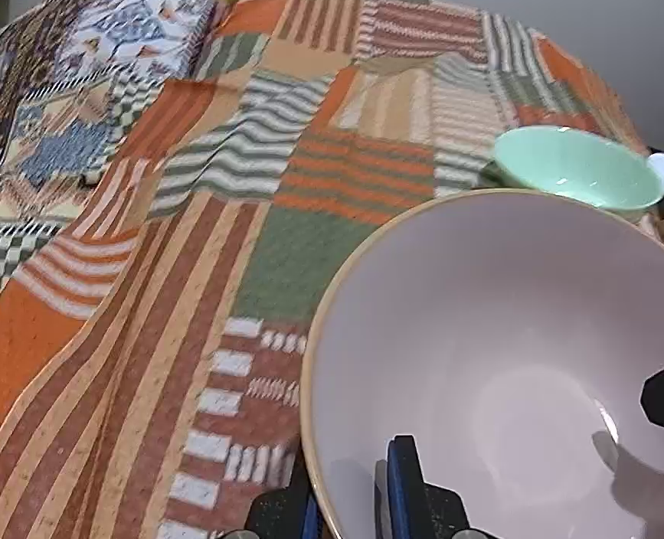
Estimate the distance between the camera and the surface at [364, 433]. Measure in inches. 4.8 inches
Compute the depth of the surface at [469, 17] in camera coordinates. Measure in inches. 28.0 inches
How far would I have to move to get from the surface at [410, 406] to the surface at [438, 360] in a straight line? Measure in inches. 0.8 inches
Ranking the surface at [410, 406] and the surface at [581, 92] by distance from the camera, which comes out farther? The surface at [581, 92]
Tell me the distance between the surface at [145, 532] and the surface at [184, 391]. Measure in inches. 3.0 inches
What is the direct line distance between the surface at [469, 17] and the surface at [364, 433]? Measure in inches. 31.4 inches
